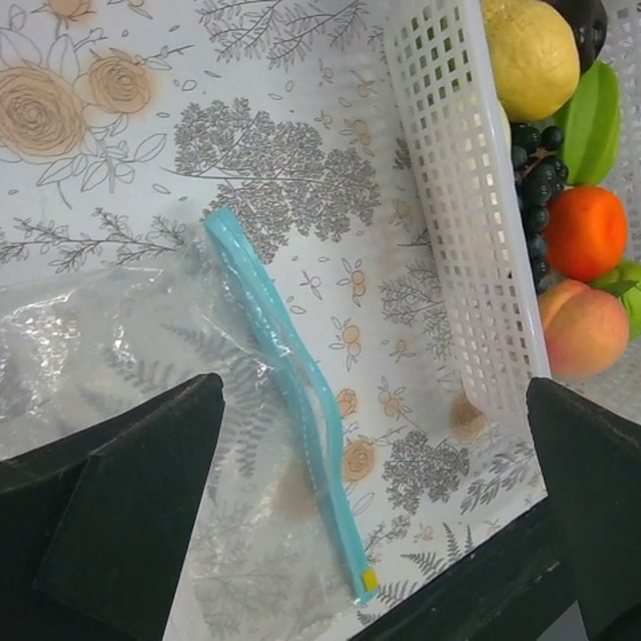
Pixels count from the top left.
Prompt: If a wiper moved rightward across the whole photo, which would it pass later, the lemon at (x=532, y=40) or the teal zipper at (x=279, y=341)?
Response: the lemon

Prompt: To close the gap between the lemon at (x=532, y=40) and the teal zipper at (x=279, y=341) by moving only the teal zipper at (x=279, y=341), which way should the arm slide it in the image, left or right?
Response: right

Prompt: Turn the image a quarter turn anticlockwise: which of the teal zipper at (x=279, y=341) or the lemon at (x=532, y=40) is then nearer the left-hand edge?
Response: the lemon

